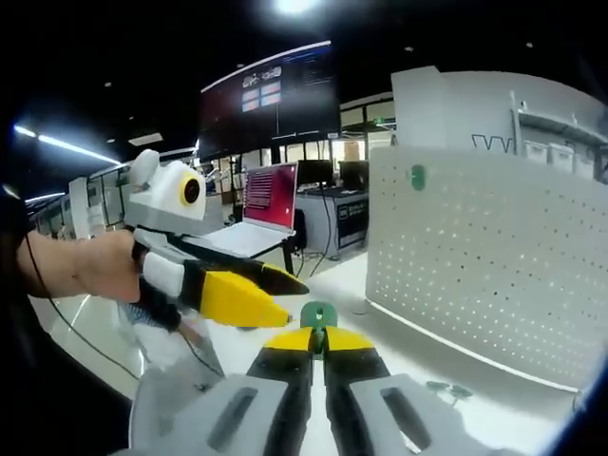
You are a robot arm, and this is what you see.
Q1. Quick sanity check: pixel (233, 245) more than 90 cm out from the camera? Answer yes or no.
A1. No.

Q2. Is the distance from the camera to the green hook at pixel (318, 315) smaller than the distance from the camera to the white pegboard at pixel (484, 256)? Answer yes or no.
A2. Yes.

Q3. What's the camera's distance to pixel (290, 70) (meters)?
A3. 0.483 m.

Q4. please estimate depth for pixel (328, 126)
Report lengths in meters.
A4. 0.515 m.

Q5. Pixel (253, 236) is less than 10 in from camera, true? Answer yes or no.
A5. No.

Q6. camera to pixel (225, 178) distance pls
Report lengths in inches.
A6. 159.0 in.

